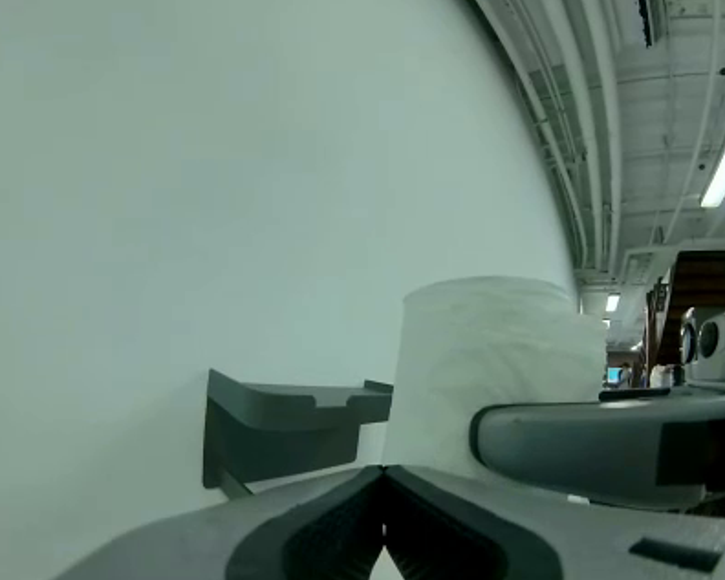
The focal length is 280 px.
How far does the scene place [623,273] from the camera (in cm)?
285.8

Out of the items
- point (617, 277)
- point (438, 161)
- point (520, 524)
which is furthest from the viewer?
point (617, 277)

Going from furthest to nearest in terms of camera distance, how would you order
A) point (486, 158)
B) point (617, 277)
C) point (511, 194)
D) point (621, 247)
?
1. point (617, 277)
2. point (621, 247)
3. point (511, 194)
4. point (486, 158)

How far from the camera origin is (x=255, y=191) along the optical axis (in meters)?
0.239

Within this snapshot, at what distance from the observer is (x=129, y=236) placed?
164mm

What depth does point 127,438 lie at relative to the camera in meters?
0.142

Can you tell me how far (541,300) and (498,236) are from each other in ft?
2.294

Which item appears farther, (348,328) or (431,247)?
(431,247)

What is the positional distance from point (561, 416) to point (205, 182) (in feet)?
0.878

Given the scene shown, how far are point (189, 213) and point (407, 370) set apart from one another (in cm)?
19.9

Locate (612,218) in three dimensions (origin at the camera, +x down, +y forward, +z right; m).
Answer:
(-0.707, 1.902, 2.154)

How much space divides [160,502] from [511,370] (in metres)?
0.250

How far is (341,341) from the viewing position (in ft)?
0.953

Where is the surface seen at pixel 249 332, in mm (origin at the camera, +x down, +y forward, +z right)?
(33, 221, -94)

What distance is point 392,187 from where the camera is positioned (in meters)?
0.383

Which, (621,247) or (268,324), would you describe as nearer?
(268,324)

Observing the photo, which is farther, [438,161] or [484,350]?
[438,161]

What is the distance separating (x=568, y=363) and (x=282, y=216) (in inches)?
9.75

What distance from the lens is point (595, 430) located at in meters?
0.059

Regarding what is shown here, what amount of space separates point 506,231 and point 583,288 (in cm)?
418.5

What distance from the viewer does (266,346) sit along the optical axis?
0.230 meters

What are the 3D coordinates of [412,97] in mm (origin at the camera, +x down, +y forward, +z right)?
(-351, 457, 86)

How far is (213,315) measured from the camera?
0.662 feet
